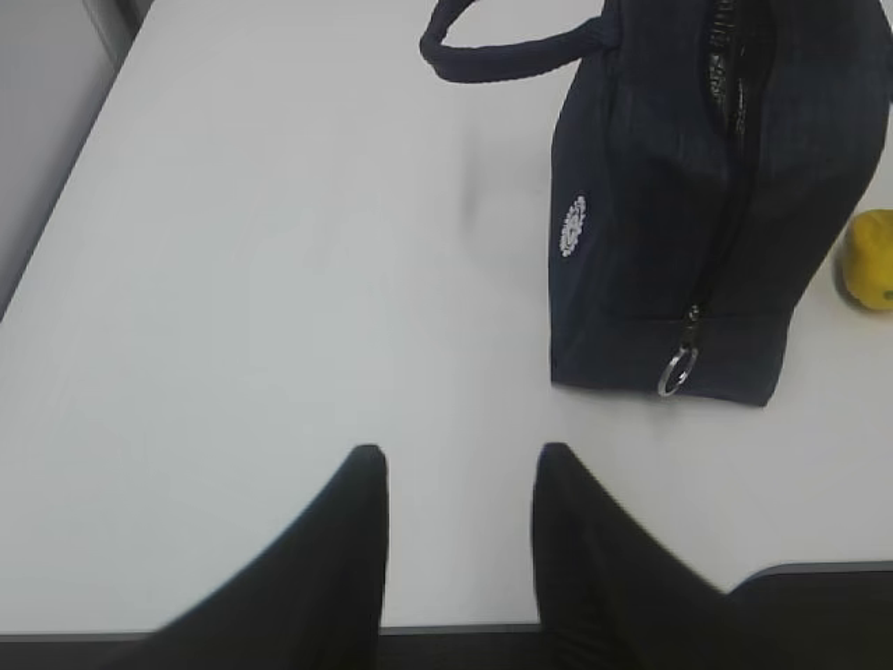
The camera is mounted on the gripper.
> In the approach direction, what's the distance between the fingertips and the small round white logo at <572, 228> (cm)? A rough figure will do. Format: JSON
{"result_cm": 29}
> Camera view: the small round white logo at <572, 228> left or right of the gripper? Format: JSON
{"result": "right"}
